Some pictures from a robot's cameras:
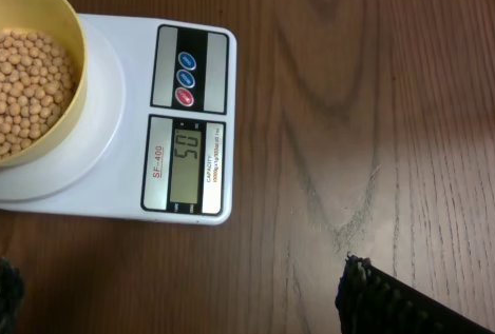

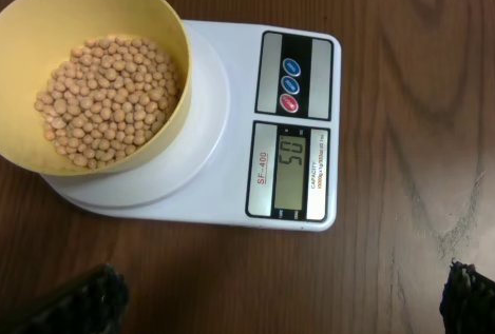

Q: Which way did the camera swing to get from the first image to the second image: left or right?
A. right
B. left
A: B
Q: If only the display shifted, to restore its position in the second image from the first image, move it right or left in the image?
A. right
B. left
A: A
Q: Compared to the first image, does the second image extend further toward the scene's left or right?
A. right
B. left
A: B
